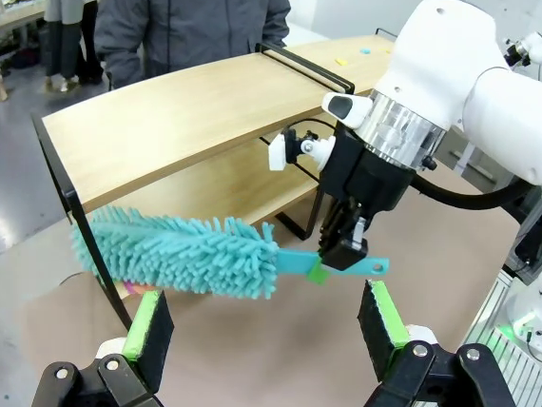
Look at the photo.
What is the direct line distance between the duster seen at (183, 253) and the grey jacket seen at (193, 13), in inches? Format: JSON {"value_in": 26.5}
depth of the duster seen at (183, 253)
I need it in inches. Format: JSON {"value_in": 16.0}
Is the gap between the camera and point (131, 279) smaller than 8 inches? Format: JSON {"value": false}
